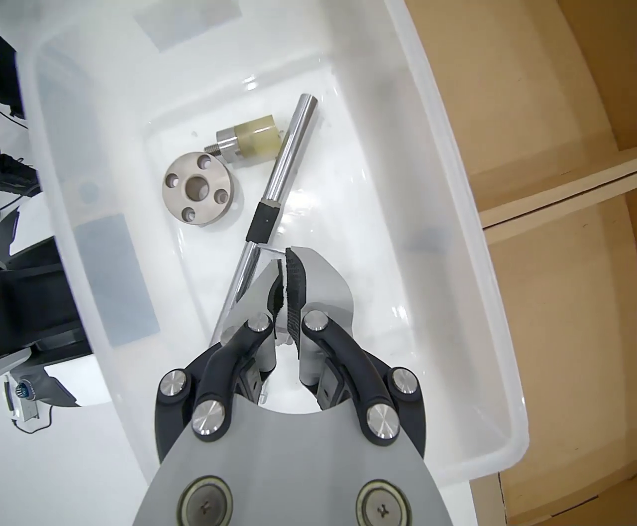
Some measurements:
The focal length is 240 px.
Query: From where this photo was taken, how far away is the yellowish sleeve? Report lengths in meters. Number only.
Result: 0.179
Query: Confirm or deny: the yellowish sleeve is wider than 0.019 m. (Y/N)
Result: Y
